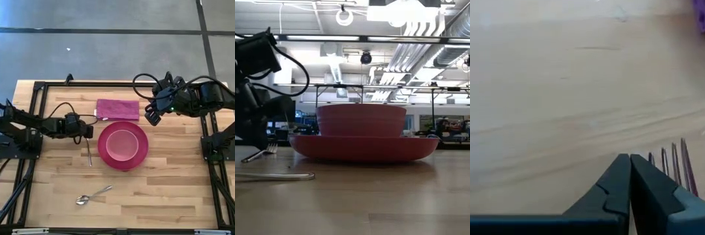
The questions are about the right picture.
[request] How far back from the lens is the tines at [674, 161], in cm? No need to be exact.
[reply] ~12 cm
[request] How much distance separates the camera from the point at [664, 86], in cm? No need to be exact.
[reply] ~12 cm
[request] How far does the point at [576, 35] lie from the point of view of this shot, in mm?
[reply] ~122 mm
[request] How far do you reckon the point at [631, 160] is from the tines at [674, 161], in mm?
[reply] ~34 mm
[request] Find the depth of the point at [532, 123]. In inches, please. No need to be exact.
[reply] ~4 in
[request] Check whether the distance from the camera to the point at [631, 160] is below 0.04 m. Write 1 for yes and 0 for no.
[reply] 0
